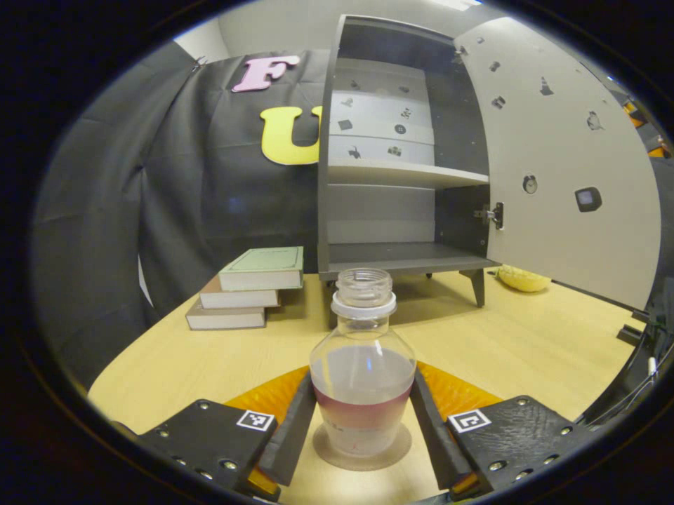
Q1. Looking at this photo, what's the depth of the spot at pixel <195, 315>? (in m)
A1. 0.370 m

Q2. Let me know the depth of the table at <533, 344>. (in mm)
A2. 251 mm

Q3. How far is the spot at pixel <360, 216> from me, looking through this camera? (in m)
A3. 0.610 m

